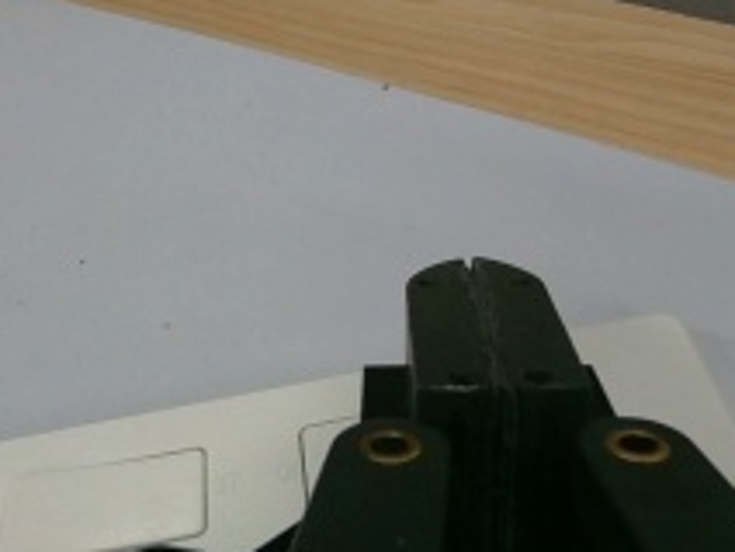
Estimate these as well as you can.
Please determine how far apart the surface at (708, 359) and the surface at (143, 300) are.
approximately 4.6 inches

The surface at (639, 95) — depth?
approximately 8.8 inches

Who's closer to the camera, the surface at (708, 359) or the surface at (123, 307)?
the surface at (708, 359)

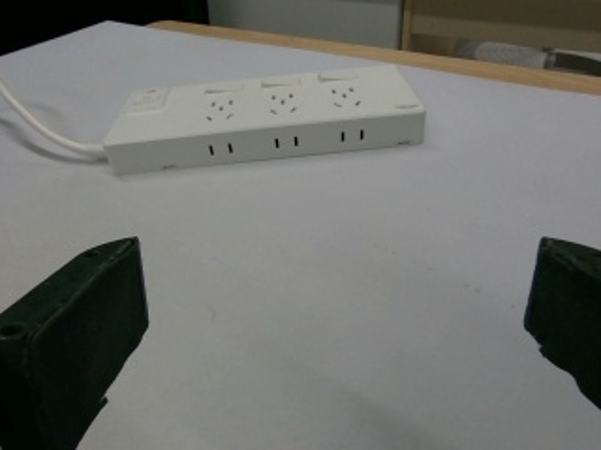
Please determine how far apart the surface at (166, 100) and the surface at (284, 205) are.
approximately 5.6 inches

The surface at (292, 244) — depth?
approximately 8.4 inches

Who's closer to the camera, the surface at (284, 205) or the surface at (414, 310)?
the surface at (414, 310)

